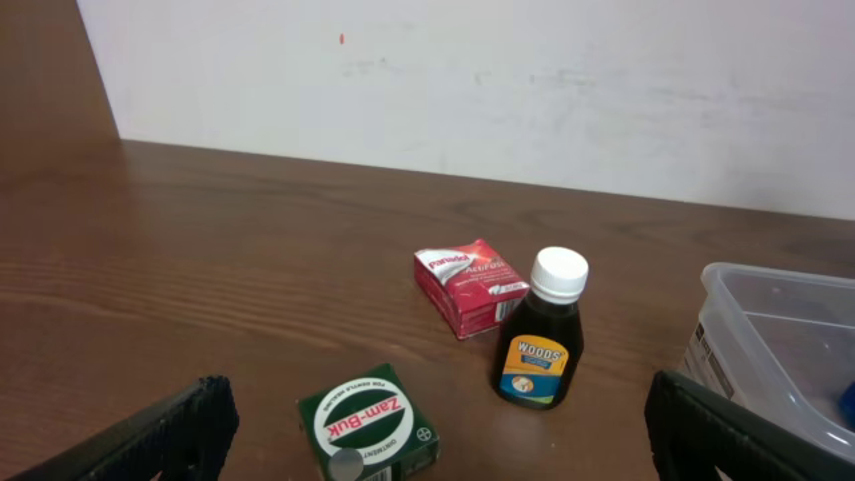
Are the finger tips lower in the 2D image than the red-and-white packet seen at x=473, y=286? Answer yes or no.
yes
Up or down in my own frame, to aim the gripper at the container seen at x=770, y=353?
down
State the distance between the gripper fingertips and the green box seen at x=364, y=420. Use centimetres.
16.9
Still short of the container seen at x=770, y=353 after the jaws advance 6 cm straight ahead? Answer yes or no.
yes
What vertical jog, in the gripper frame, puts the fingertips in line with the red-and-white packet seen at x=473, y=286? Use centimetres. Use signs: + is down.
11.1
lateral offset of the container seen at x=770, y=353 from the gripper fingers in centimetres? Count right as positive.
16.3
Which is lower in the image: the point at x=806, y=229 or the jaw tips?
the jaw tips
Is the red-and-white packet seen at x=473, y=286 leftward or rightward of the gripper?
right
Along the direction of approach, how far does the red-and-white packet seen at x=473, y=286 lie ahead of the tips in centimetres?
22.1
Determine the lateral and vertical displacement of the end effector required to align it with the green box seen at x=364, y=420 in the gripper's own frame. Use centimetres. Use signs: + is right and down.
-3.7, 12.7
